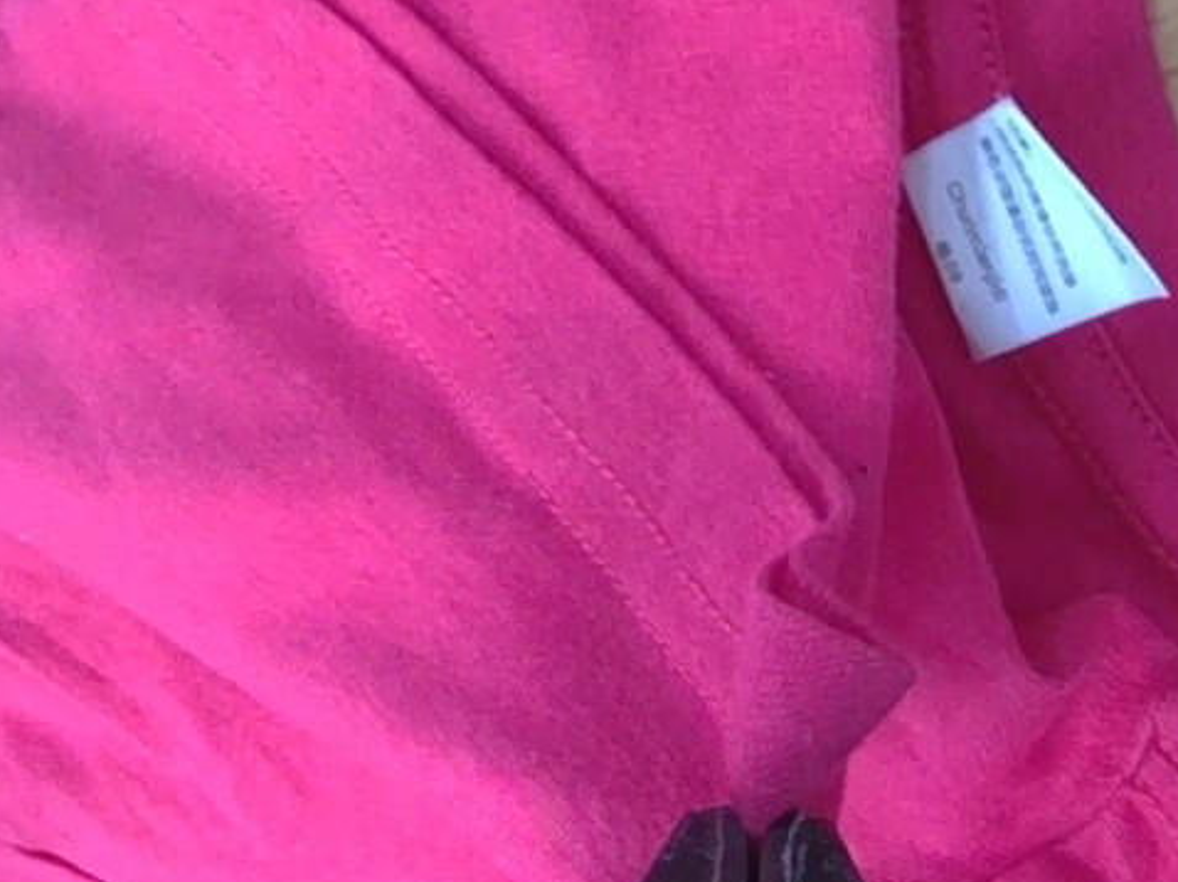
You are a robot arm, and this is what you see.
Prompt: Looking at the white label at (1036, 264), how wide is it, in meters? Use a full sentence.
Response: The true width of the white label at (1036, 264) is 0.02 meters.

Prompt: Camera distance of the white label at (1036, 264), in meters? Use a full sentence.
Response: The depth of the white label at (1036, 264) is 0.18 meters.

